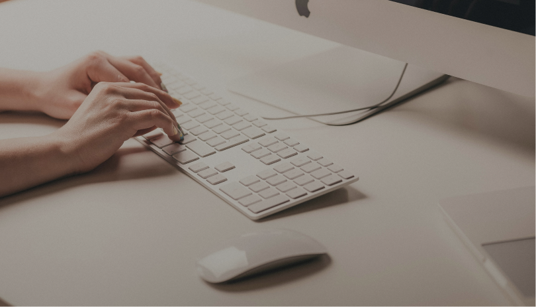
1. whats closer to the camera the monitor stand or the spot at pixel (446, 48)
the spot at pixel (446, 48)
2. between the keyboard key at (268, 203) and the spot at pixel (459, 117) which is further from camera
the spot at pixel (459, 117)
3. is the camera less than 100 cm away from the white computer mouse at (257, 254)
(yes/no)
yes
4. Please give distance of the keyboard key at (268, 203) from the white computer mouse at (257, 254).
8.1 cm
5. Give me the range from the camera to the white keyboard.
76.4 cm
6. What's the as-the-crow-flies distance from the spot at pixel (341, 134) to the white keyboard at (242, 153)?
12.6 cm
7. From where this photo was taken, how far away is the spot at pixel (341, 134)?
82.2 cm
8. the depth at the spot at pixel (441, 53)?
78.9 cm
